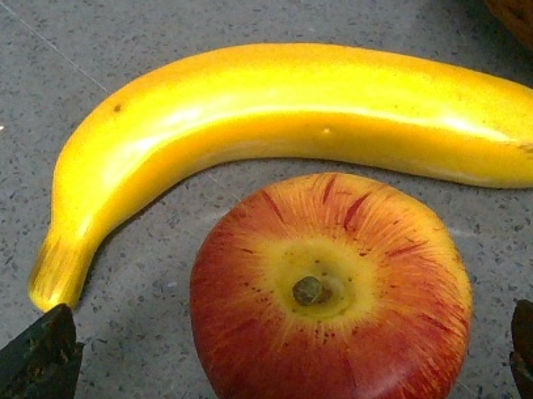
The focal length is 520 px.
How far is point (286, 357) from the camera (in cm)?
10.6
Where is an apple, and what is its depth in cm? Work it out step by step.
Position in the image: (330, 287)
Opposite edges: (194, 342), (470, 286)
Apparent size = √((470 − 194)² + (342 − 286)²) = 282 px
Real size ≈ 6.1 cm
Distance = focal length × real size ÷ apparent size = 520 × 6.1 ÷ 282 = 11.2 cm
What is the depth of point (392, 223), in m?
0.118
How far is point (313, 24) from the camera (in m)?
0.246
